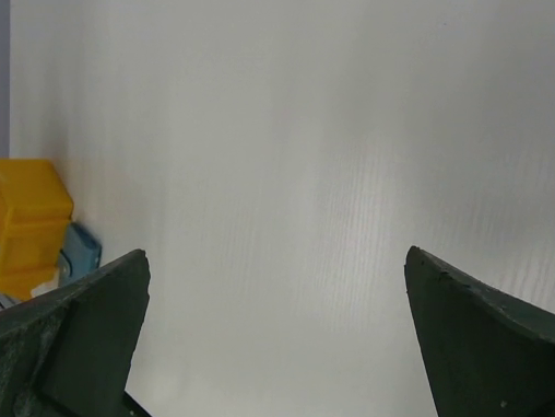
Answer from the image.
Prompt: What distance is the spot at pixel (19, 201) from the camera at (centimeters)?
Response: around 51.5 cm

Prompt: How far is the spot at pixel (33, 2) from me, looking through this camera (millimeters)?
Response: around 618 mm

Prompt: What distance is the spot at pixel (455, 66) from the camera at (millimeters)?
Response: around 224 mm

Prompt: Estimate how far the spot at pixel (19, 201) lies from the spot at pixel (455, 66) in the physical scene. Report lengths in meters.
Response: around 0.501 m

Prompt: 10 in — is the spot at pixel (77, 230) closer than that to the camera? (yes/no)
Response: no

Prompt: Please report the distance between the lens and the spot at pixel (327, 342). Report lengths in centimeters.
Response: around 29.5 cm

